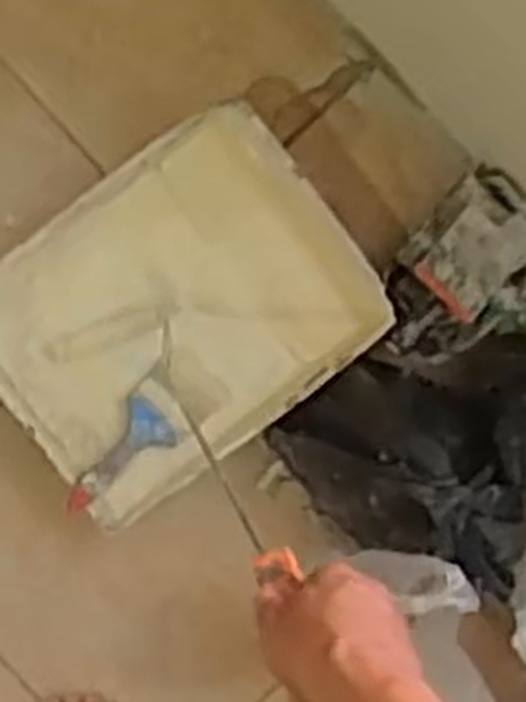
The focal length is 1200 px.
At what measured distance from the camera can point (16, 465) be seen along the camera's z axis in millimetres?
1183

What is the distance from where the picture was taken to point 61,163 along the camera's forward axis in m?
1.215

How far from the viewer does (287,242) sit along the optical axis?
120.9 cm

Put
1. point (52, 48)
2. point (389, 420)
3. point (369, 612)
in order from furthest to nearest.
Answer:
point (52, 48)
point (389, 420)
point (369, 612)

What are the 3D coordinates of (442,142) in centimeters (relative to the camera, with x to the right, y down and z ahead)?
(19.2, -22.5, 131.3)

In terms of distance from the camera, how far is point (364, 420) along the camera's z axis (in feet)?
3.775

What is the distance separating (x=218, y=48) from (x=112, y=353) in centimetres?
34.8

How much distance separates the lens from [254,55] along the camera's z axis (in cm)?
126.2

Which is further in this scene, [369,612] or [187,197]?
[187,197]

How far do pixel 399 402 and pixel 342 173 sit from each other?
0.295 metres

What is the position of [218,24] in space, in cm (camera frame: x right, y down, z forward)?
(-4.7, -34.3, 126.0)

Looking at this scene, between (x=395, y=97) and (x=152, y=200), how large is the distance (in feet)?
0.916

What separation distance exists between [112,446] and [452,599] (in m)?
0.396

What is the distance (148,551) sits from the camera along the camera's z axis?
1200mm

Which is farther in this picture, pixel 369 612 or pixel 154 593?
pixel 154 593

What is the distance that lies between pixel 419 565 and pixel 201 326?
37.8 centimetres

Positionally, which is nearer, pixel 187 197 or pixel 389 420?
pixel 389 420

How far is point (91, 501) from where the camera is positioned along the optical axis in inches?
45.10

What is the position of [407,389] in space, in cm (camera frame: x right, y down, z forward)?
(13.0, 3.5, 110.5)

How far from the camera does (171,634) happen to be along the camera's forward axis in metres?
1.204

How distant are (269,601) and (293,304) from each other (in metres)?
0.535

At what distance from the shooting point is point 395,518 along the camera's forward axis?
1.161 meters

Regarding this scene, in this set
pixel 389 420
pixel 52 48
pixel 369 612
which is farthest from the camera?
pixel 52 48
